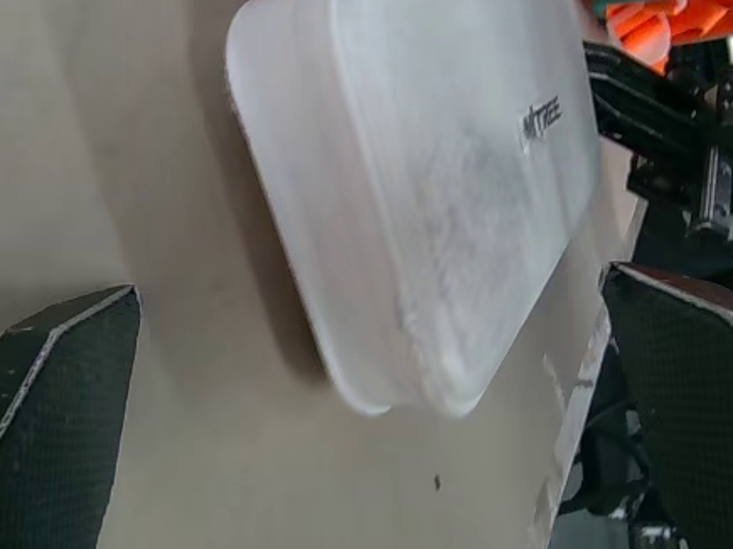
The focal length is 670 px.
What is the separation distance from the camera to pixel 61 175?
91mm

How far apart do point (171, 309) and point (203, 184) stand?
23mm

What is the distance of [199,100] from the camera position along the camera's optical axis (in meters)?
0.114

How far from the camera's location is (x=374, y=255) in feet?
0.352

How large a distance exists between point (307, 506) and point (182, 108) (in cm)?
7.8

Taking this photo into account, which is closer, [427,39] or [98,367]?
[98,367]

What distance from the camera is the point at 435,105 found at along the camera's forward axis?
117 mm

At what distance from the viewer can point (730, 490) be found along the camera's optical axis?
0.072 meters

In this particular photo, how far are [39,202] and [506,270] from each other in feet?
0.297

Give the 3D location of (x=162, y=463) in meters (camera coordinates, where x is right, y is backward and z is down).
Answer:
(-0.031, -0.100, 0.029)

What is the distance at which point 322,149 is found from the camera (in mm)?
104

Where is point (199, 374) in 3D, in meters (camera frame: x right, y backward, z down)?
(-0.028, -0.108, 0.017)

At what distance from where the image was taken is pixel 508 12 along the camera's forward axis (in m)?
0.162

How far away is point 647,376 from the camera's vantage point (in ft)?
0.294

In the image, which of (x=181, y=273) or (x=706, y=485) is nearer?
(x=706, y=485)

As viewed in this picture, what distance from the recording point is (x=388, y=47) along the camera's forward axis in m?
0.106

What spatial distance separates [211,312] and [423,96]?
0.051 metres

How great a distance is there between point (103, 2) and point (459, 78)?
2.57 inches

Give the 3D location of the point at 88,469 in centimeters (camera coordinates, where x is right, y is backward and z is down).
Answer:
(-3.2, -7.4, 2.3)

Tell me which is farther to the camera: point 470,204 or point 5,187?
point 470,204

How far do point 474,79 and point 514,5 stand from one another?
0.044 meters
